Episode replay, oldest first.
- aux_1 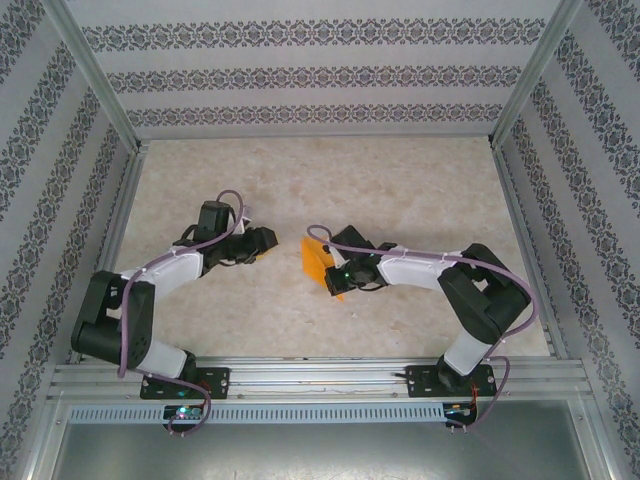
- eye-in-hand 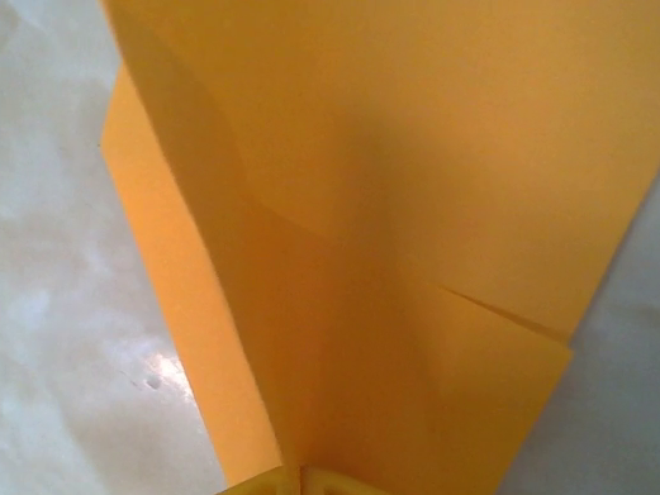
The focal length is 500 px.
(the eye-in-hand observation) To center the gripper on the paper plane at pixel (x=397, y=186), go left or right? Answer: Right
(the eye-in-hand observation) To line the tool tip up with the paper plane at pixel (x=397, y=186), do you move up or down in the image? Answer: Up
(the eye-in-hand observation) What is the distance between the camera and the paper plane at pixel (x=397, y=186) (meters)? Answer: ~0.085 m
